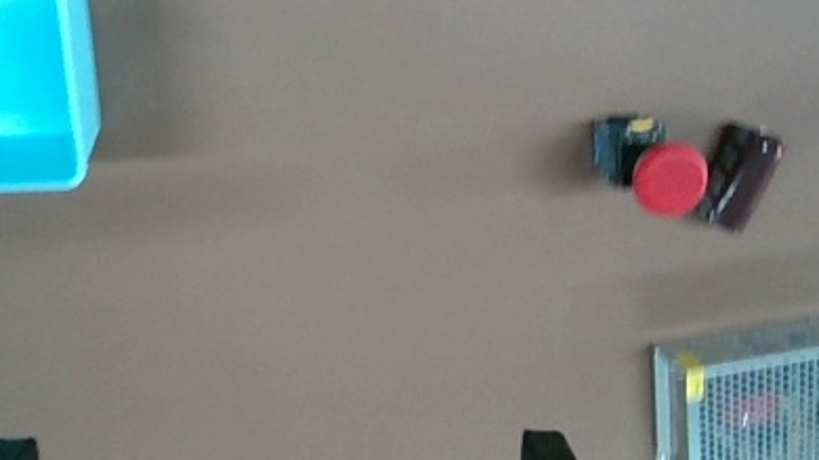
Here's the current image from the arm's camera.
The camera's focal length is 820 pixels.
how wide would u say the button is
I need it in inches.
1.6

Need depth of the button from the camera. I need it in inches.
16.2

